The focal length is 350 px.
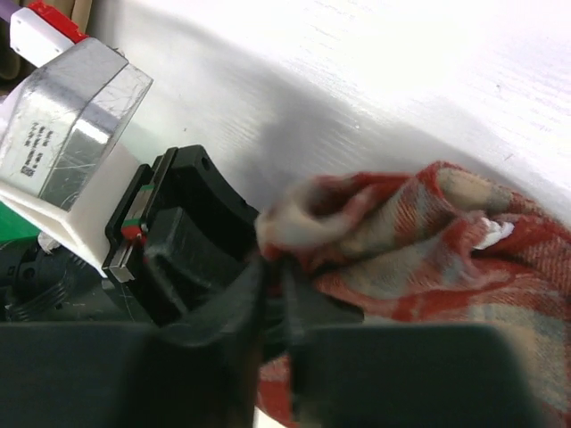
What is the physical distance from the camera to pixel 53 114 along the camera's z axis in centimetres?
10.8

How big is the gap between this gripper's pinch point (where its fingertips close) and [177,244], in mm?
41

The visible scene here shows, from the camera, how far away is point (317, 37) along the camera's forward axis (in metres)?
0.187

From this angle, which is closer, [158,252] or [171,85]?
[158,252]

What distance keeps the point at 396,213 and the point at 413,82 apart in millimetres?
69

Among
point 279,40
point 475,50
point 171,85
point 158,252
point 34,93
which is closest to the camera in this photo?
point 34,93

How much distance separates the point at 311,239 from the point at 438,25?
0.116 meters

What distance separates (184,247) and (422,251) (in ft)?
0.329

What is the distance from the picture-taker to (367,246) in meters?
0.164

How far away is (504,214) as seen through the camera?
0.149 m

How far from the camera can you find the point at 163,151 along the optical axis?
260 millimetres

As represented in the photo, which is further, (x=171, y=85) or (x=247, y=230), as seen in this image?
(x=171, y=85)

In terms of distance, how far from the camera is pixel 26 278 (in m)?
0.168

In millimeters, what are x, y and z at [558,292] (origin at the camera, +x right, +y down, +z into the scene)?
(108, 30, 139)

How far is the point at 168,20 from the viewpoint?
22.2cm

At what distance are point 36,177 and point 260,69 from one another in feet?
0.445

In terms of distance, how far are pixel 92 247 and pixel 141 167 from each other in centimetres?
4.6

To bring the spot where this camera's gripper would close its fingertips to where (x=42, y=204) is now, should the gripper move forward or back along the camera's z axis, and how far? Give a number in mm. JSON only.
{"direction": "back", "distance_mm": 31}

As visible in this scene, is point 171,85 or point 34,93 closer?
point 34,93

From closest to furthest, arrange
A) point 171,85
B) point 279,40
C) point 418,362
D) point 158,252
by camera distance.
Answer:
point 418,362 → point 158,252 → point 279,40 → point 171,85

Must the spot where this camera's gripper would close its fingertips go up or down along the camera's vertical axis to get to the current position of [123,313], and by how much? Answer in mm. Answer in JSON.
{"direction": "down", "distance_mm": 24}

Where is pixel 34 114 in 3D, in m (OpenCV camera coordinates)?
(-0.078, -0.032, 0.108)

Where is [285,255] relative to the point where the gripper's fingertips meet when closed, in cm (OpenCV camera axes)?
(0.4, -0.3, 0.0)

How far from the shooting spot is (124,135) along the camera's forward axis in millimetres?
272

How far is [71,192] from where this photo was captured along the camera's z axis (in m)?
0.121

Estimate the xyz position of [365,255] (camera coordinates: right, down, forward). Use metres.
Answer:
(0.037, 0.018, 0.166)
